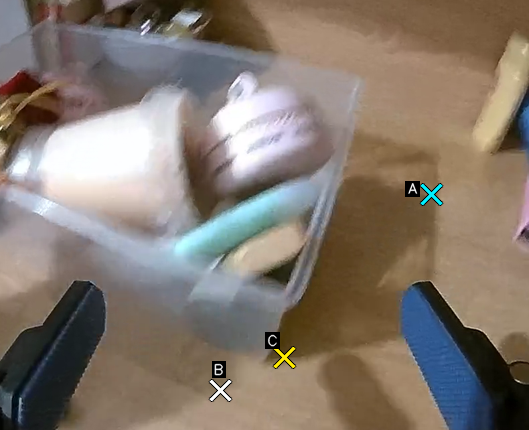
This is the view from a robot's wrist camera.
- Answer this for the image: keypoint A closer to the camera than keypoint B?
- No
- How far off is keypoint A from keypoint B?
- Somewhere around 19.6 cm.
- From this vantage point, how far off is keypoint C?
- That's 19.7 cm.
